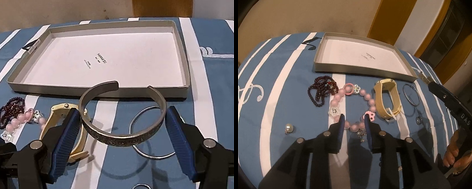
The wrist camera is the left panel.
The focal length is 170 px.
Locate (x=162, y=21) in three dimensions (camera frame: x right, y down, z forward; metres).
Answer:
(0.097, -0.152, 0.329)

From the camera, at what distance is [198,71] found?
0.26 metres

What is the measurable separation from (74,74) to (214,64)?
0.808 ft

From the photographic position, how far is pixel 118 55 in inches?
12.27

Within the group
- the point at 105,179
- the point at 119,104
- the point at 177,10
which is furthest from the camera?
the point at 177,10

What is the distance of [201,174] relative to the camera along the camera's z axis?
6.2 centimetres

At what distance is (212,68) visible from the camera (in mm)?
257

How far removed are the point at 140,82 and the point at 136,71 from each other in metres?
0.03

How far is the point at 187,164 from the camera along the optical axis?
7.1 cm

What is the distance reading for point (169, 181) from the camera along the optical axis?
0.16 meters

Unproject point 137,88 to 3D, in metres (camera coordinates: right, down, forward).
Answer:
(0.025, -0.007, 0.220)

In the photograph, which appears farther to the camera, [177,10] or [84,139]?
[177,10]

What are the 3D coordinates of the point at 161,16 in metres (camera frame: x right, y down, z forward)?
(0.119, -0.208, 0.420)

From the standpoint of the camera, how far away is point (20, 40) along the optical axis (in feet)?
1.42

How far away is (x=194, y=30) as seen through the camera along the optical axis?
1.120 ft

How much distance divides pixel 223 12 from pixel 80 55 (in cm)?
40.6

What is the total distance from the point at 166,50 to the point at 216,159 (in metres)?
0.27

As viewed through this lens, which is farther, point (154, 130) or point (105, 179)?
point (105, 179)

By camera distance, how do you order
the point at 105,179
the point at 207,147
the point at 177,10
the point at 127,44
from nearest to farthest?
the point at 207,147 → the point at 105,179 → the point at 127,44 → the point at 177,10

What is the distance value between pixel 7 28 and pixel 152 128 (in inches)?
27.63

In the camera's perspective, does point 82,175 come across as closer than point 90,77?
Yes

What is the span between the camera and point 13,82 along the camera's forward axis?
0.26 meters

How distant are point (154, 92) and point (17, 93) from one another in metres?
0.26
